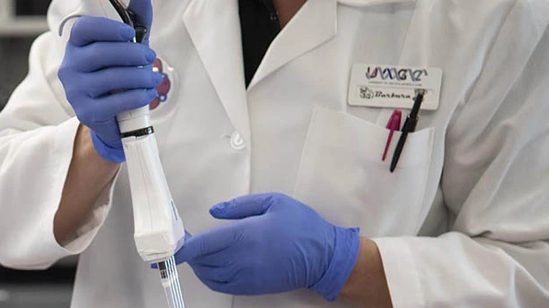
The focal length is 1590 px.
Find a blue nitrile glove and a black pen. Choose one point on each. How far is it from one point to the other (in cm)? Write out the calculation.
Blue nitrile glove: at (271, 248), depth ≈ 131.9 cm
Black pen: at (407, 129), depth ≈ 136.6 cm
Gap in the image plane ≈ 15.7 cm
Depth gap = 136.6 - 131.9 = 4.7 cm
Total distance = √(gap in the image plane² + depth gap²) = √(15.7² + 4.7²) = 16.4 cm
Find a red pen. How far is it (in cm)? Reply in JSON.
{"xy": [392, 128], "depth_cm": 137.7}
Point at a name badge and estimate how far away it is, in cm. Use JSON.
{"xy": [393, 86], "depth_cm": 137.2}
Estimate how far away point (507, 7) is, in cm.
135.7
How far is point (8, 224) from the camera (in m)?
1.43
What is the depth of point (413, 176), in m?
1.38
